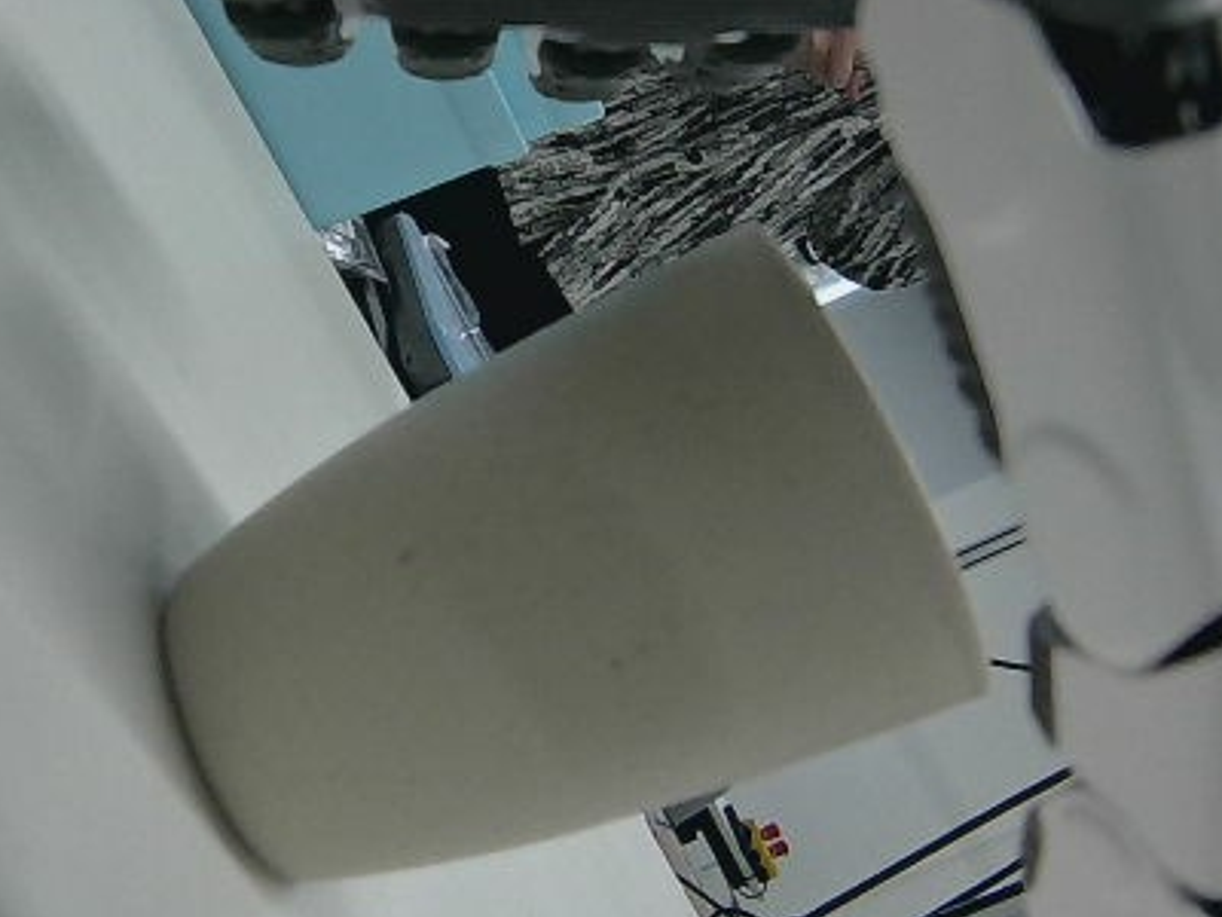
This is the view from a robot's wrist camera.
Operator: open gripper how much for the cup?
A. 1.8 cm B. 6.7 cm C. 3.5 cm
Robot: B.
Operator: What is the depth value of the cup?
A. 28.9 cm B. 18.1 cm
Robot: B.
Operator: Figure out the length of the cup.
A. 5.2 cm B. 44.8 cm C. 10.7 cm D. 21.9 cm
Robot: C.
